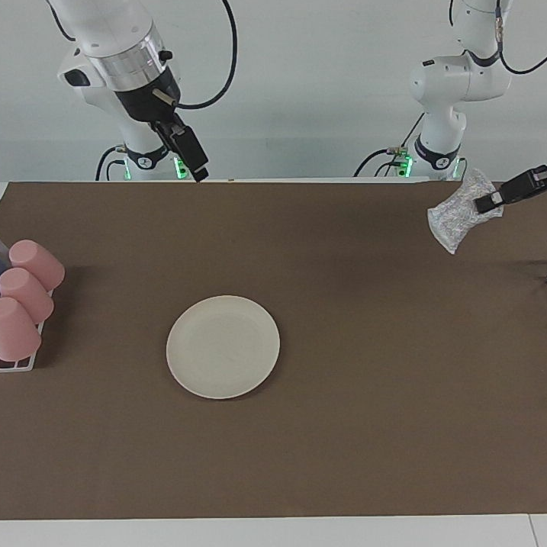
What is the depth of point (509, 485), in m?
0.815
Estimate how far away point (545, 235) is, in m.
1.153
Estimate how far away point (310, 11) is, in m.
1.502
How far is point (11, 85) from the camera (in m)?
1.669
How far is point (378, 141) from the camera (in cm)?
194.0
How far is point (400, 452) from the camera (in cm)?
85.0
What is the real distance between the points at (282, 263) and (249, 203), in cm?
21.3
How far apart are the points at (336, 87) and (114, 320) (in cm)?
120.3
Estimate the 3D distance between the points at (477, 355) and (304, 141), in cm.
124.8
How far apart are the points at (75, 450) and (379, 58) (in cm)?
150.3
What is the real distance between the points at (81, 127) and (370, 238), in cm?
131.8
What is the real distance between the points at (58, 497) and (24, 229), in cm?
65.0
